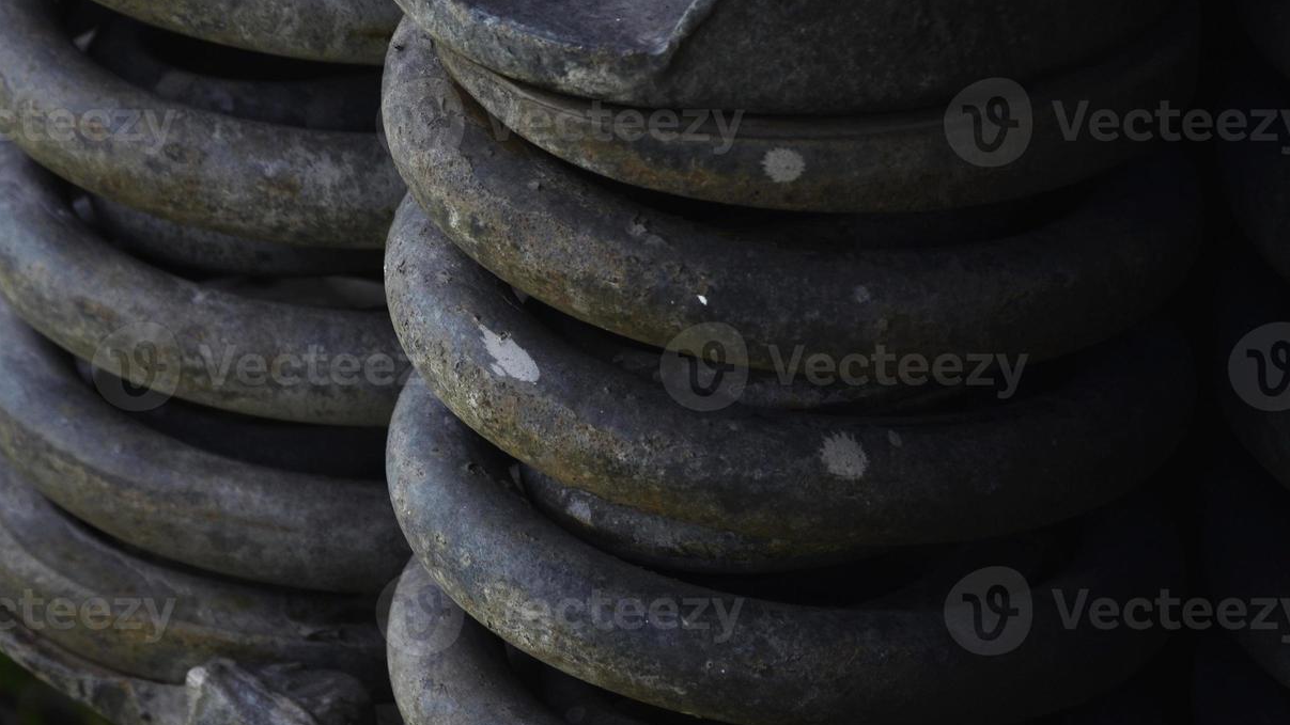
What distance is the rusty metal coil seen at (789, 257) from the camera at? 78.3 centimeters
